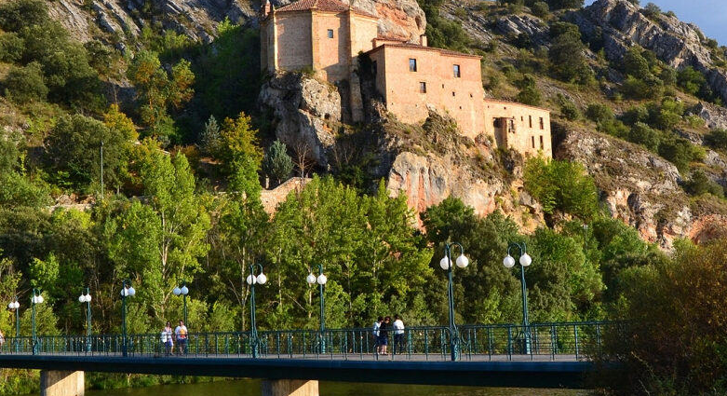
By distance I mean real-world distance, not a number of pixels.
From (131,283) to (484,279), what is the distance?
20.9 metres

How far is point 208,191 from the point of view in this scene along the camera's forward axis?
70.9m

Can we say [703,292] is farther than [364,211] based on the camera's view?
No

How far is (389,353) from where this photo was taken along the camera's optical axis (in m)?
29.4

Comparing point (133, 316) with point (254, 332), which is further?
point (133, 316)

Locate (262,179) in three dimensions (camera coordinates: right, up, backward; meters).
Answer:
(-8.14, 1.51, -77.19)

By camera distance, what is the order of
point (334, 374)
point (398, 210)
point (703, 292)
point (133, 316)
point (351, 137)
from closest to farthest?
point (703, 292)
point (334, 374)
point (133, 316)
point (398, 210)
point (351, 137)

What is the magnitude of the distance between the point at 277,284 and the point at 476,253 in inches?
539

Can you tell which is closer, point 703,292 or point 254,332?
point 703,292

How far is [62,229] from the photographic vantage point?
60026 millimetres

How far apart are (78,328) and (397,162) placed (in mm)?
28668

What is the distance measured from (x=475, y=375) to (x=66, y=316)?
38892 millimetres

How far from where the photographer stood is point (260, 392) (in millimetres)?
46616

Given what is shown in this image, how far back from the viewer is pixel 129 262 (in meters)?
52.5

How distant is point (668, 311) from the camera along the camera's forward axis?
19.0 metres

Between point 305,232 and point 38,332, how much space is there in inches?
627

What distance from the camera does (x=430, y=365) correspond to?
23.8m

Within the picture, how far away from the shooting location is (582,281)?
218 ft

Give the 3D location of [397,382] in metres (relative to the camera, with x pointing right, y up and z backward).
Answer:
(0.88, -4.83, -24.98)

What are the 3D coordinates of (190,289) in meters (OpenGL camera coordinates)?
(-10.28, -5.41, -56.76)

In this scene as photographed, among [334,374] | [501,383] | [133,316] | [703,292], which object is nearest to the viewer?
[703,292]

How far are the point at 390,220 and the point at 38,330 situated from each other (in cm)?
2183

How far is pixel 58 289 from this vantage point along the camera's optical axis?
5660 centimetres
